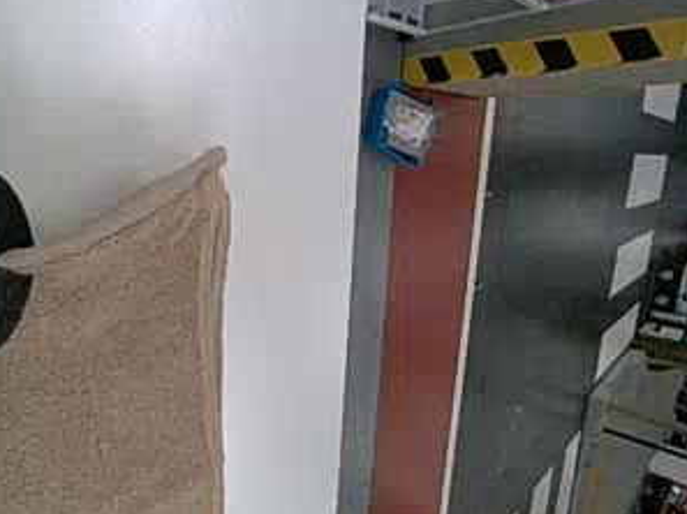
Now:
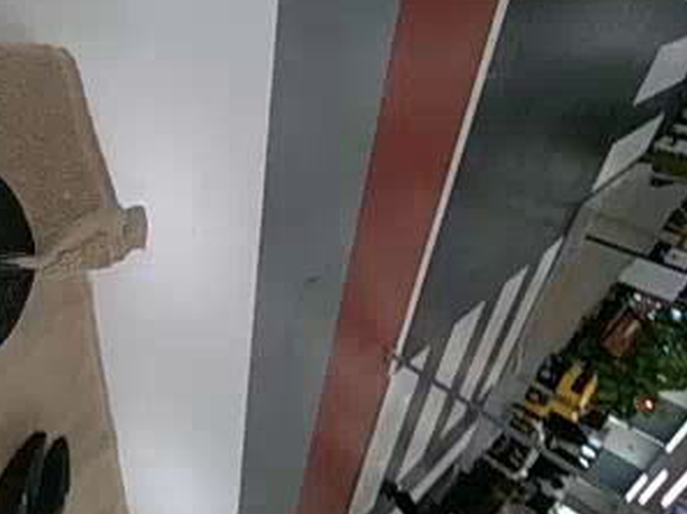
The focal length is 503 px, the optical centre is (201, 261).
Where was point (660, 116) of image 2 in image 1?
[636, 305]
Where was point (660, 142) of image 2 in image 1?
[644, 328]
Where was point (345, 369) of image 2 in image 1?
out of view
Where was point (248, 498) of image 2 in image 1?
out of view
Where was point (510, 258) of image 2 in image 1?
[534, 453]
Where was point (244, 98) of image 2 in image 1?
[316, 466]
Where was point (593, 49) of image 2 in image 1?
[562, 254]
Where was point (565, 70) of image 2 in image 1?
[543, 274]
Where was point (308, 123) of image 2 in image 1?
hidden
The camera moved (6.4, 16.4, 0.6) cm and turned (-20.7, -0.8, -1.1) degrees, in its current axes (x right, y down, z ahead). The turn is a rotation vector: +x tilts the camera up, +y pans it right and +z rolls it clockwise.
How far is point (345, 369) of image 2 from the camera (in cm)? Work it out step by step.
Match in image 1: out of view, so can't triangulate
Depth by eye: about 307.5 cm
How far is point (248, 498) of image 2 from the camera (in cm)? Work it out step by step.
Match in image 1: out of view, so can't triangulate
Depth by eye: about 296.2 cm
